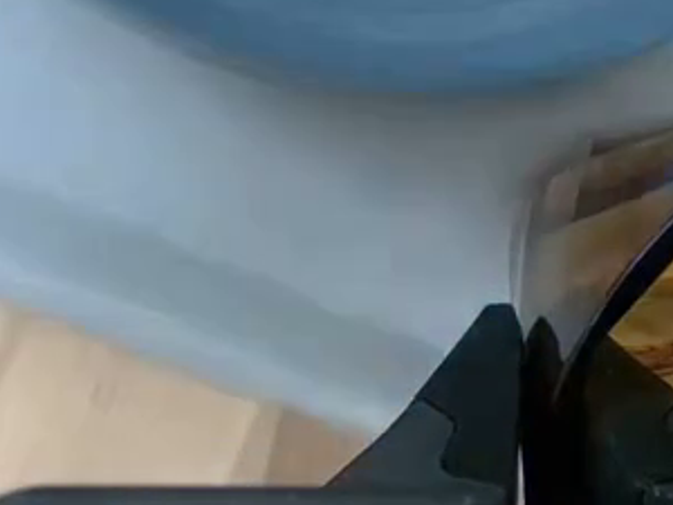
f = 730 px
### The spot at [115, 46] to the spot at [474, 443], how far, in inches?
approx 6.5 in

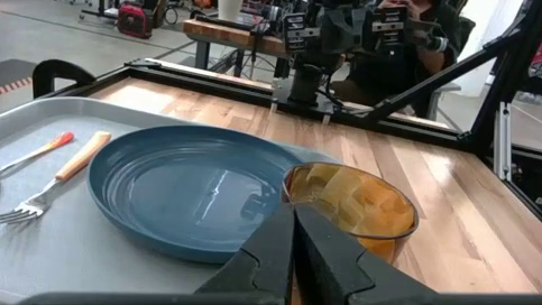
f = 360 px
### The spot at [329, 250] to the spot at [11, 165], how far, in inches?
approx 17.0 in

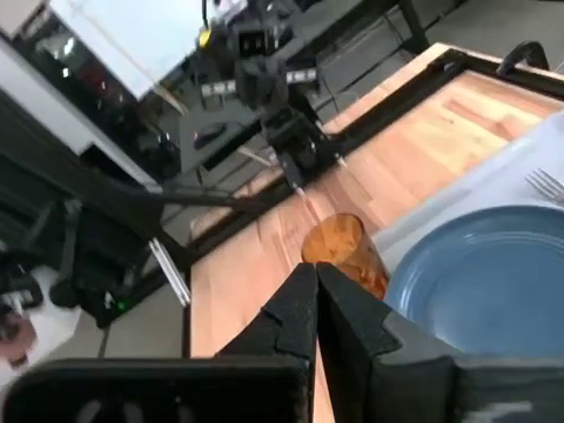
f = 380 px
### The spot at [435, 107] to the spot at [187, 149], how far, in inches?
approx 31.3 in

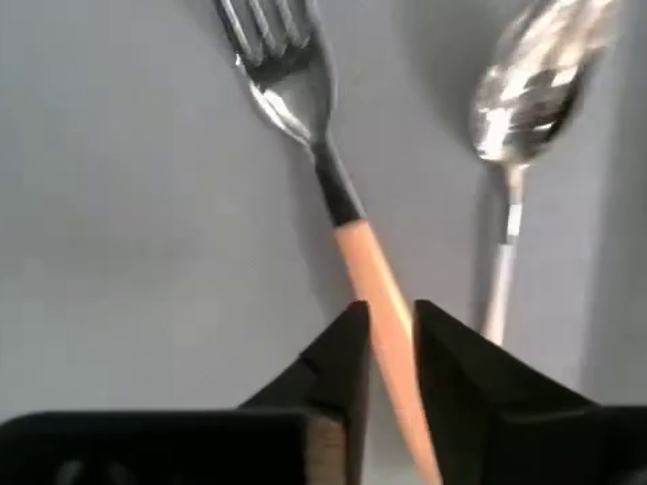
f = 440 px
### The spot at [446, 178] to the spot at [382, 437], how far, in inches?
approx 3.3 in

